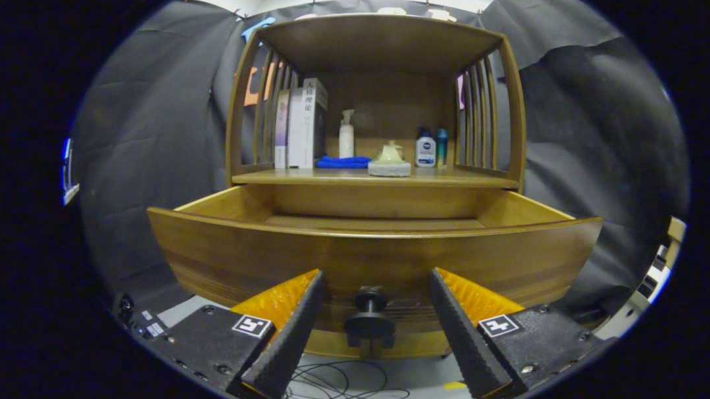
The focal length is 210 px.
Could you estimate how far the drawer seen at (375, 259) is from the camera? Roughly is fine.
about 144 mm
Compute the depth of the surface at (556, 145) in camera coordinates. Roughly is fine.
about 573 mm
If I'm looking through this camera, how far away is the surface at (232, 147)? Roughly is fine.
about 354 mm
